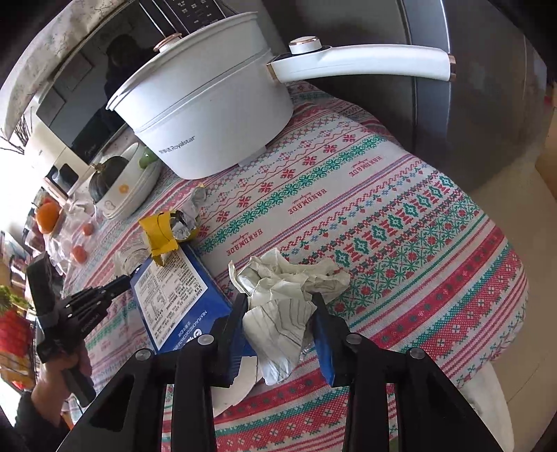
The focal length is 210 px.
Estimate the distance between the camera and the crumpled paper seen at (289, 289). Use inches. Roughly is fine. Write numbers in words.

five inches

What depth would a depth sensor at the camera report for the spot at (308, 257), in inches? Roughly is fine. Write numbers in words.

seven inches

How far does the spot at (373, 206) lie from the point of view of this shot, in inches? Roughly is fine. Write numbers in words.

seven inches

